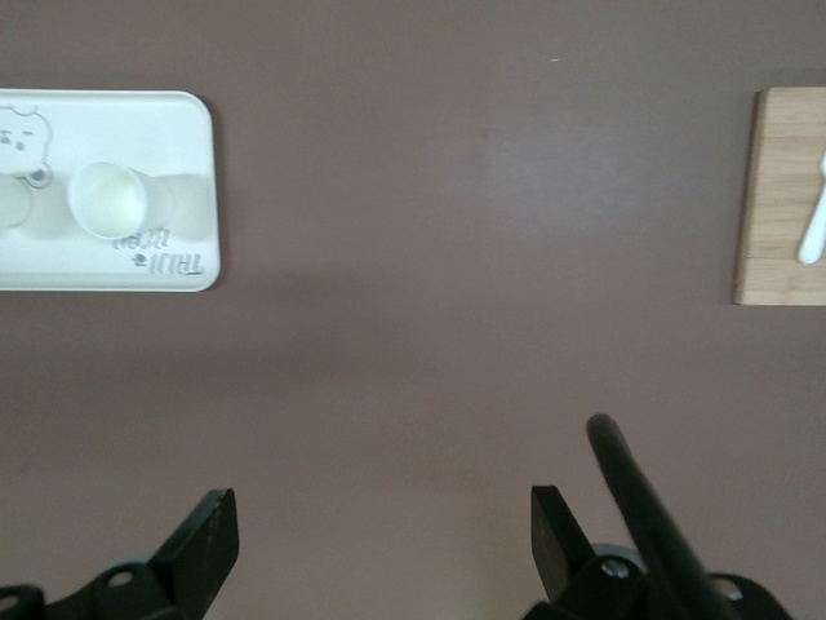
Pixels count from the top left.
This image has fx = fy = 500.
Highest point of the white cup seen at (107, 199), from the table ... 6.7cm.
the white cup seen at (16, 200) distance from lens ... 54.8cm.
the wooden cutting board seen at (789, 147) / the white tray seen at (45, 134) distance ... 82.4cm.
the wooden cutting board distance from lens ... 54.3cm.
